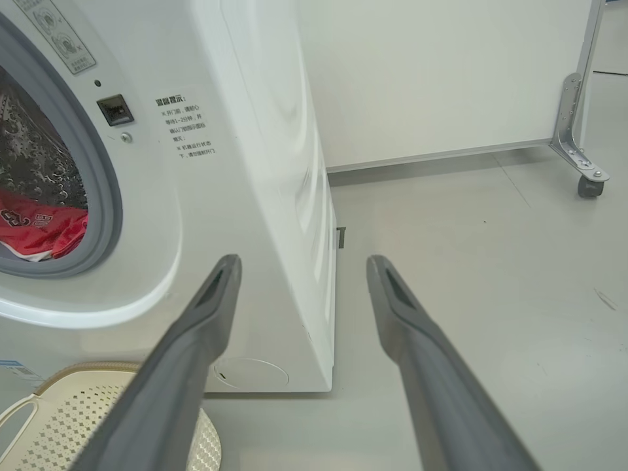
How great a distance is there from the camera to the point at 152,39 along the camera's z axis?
0.18m

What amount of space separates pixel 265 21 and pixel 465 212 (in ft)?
1.94

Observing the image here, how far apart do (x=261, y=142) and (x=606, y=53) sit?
5.707 feet

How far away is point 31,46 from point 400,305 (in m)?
0.28

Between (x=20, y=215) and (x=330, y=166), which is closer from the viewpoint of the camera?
(x=20, y=215)

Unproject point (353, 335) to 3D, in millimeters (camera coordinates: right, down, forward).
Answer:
(65, 166, 541)

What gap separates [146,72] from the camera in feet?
0.62

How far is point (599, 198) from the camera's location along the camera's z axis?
68.3 centimetres

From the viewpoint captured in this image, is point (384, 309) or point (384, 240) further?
point (384, 240)

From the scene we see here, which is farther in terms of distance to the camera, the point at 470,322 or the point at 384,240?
the point at 384,240

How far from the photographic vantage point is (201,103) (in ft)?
0.66

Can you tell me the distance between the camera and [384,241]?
711mm

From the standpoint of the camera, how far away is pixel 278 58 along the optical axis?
0.35 m

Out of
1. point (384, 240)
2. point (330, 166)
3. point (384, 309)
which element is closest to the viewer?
point (384, 309)

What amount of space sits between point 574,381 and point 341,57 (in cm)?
68.0

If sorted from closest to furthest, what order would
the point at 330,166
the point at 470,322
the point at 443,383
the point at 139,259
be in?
the point at 443,383 → the point at 139,259 → the point at 470,322 → the point at 330,166

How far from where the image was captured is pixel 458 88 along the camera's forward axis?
0.72m

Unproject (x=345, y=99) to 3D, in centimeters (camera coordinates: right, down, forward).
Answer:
(7.1, -31.1, 74.5)

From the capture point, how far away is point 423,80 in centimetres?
70.9

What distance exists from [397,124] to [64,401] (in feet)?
2.71

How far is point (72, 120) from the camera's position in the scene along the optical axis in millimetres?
222

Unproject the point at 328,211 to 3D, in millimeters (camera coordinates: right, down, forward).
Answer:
(30, -48, 669)

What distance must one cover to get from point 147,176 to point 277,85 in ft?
0.54
